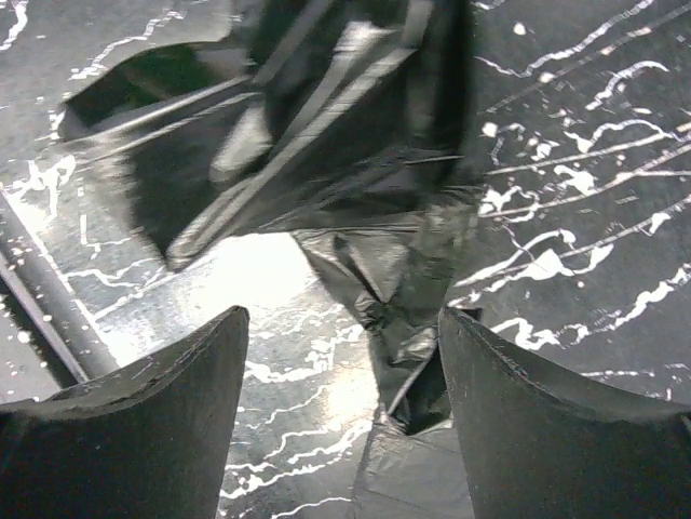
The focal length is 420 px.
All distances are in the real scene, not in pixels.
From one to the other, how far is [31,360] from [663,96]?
390 millimetres

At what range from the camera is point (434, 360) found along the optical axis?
228 mm

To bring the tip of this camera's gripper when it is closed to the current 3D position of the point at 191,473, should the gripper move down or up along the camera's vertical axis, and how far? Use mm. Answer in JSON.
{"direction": "down", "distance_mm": 28}

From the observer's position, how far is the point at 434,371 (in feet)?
0.75

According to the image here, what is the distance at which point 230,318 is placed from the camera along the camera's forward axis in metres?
0.13

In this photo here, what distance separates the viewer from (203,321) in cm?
25.3

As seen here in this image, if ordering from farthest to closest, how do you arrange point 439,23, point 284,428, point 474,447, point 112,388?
point 284,428
point 439,23
point 474,447
point 112,388

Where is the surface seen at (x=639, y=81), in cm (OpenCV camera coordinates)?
(14.5, -9.1, 20.9)

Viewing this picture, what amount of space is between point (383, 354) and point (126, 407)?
0.605ft

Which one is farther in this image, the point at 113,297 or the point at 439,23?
the point at 113,297

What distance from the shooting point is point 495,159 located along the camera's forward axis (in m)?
0.22

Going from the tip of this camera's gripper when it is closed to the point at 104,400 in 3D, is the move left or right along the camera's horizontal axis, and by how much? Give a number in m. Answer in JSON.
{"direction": "left", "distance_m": 0.039}

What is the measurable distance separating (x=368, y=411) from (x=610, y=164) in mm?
193

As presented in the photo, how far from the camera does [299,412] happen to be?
0.26m

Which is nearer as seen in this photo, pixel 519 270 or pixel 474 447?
pixel 474 447

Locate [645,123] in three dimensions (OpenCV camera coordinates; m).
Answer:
(0.151, -0.071, 0.213)

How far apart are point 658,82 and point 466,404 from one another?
201mm

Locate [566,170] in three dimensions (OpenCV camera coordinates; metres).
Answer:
(0.114, -0.049, 0.221)

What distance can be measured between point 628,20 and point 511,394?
21.4 cm

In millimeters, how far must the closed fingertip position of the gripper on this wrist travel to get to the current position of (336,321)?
99

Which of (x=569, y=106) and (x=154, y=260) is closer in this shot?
(x=569, y=106)

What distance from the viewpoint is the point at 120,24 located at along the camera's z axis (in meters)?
0.22

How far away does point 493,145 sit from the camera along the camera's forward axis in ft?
0.72

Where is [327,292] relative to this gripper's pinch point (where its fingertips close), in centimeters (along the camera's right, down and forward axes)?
(-1.1, -0.3, 9.5)

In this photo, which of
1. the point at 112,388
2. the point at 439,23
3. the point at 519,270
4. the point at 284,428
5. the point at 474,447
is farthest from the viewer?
the point at 284,428

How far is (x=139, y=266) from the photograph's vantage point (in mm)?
247

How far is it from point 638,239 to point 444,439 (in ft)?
0.53
